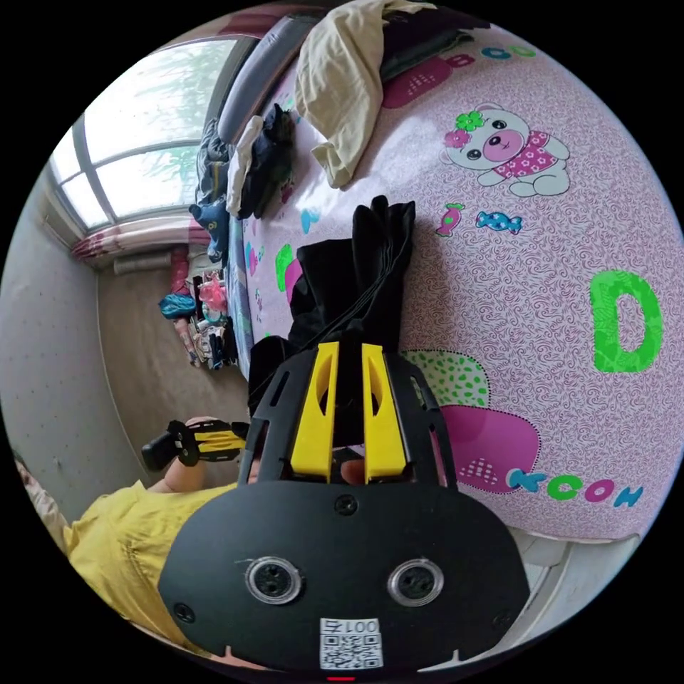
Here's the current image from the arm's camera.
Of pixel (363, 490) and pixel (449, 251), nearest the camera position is pixel (363, 490).
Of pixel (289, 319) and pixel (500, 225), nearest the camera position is pixel (500, 225).
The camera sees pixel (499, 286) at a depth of 160 millimetres.
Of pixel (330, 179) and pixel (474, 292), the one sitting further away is pixel (330, 179).
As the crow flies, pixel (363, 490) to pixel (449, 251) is 237 millimetres.
